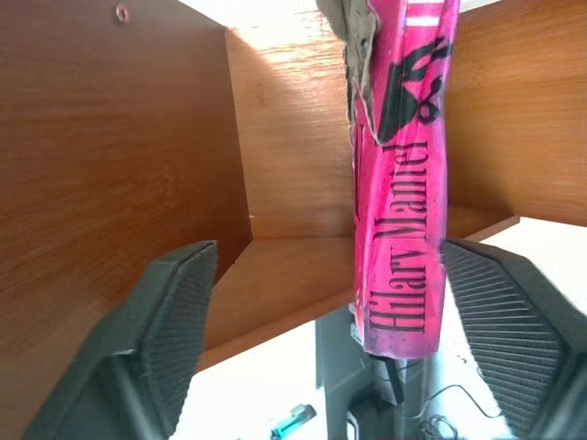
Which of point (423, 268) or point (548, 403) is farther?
point (423, 268)

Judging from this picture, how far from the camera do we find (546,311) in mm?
68

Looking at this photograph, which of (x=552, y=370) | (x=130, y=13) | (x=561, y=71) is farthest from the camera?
(x=561, y=71)

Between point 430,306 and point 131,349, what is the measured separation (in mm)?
100

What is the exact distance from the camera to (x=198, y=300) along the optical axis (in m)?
0.091

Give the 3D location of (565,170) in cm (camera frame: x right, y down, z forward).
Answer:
(20.7, -3.9, 27.2)

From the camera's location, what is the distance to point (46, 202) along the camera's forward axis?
116mm

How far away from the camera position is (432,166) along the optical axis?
11.5 centimetres

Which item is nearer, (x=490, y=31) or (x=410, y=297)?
(x=410, y=297)

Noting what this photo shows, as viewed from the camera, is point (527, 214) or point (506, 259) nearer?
point (506, 259)

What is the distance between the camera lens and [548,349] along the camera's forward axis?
0.216 feet

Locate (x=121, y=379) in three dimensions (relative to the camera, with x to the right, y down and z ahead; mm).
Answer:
(-30, 28, 62)

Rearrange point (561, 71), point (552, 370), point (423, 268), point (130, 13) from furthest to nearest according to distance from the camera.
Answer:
point (561, 71) → point (130, 13) → point (423, 268) → point (552, 370)

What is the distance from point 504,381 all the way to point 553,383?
14 millimetres

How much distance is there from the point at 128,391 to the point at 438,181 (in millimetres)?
102

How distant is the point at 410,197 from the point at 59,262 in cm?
11.8

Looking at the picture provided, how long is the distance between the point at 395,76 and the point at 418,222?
0.047 m

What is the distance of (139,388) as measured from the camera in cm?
6.4

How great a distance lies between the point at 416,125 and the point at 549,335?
0.227ft

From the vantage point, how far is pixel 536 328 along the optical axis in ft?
0.225

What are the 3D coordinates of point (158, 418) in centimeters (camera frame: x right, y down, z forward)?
(-2.6, 3.8, 6.9)

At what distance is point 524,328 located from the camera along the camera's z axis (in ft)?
0.235

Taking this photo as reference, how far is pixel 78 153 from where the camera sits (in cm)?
13.1
